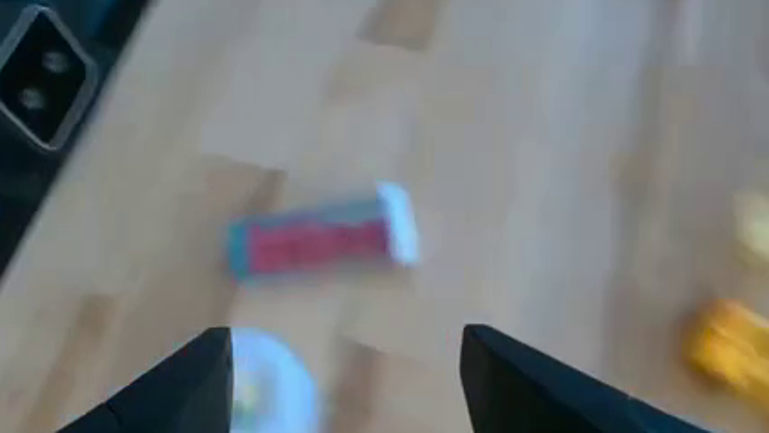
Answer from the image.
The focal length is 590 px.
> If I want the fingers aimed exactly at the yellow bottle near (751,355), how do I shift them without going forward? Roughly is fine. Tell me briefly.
It needs 13 cm to the right and 4 cm down.
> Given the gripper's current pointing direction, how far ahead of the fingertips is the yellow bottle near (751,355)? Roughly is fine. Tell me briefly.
Around 6 cm to go.
